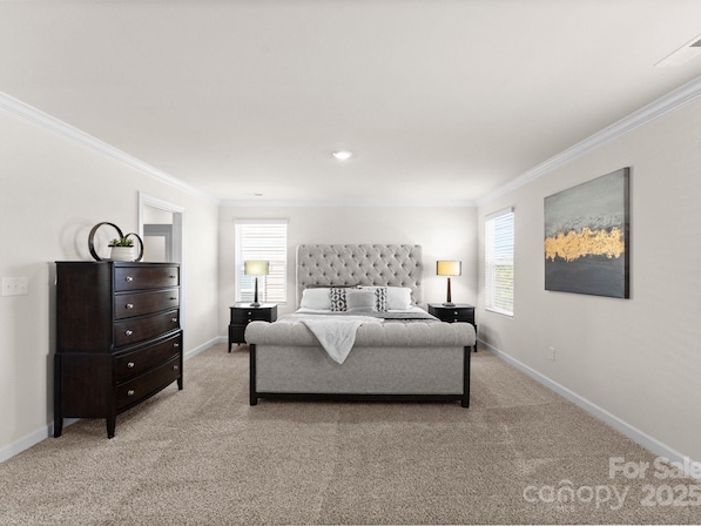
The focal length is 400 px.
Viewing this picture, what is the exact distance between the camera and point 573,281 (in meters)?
3.70

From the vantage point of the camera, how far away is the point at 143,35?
1933 mm

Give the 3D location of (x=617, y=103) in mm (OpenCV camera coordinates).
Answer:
(1836, -1096, 2726)

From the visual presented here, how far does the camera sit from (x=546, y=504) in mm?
2168

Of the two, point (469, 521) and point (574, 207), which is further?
point (574, 207)

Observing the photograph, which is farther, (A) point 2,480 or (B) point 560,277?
(B) point 560,277

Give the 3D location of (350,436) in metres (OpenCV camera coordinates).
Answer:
(0.00, 1.31, 3.03)

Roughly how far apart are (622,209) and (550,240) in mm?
1067

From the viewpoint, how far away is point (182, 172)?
4697mm

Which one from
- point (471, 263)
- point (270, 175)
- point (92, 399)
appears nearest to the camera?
point (92, 399)

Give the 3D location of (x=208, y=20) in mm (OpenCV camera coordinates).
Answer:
(-644, -1100, 1817)

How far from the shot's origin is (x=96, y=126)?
3.19m

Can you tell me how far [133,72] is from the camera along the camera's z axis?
229cm

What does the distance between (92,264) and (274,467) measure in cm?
202

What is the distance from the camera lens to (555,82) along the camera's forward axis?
2.39m

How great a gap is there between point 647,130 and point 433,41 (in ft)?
6.44

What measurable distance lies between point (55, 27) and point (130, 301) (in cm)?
203

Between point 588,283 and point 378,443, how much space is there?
228 cm

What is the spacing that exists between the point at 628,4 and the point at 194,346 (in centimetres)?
581

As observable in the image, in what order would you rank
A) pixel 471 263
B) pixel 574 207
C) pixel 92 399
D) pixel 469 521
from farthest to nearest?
pixel 471 263, pixel 574 207, pixel 92 399, pixel 469 521

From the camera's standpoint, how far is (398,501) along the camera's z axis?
2191 mm

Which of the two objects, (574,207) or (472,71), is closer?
(472,71)

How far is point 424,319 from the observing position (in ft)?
16.2
